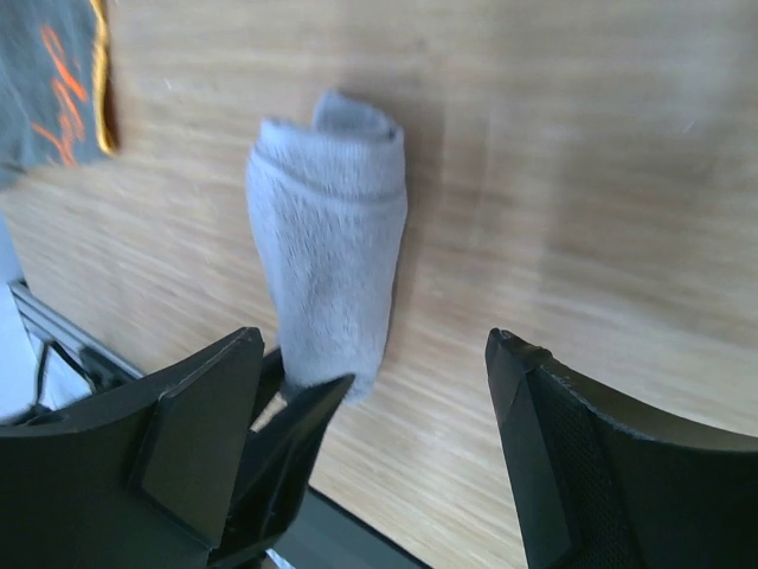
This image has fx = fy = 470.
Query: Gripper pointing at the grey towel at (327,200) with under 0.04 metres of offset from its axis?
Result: yes
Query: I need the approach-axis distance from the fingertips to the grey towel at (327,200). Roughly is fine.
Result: 0.04 metres
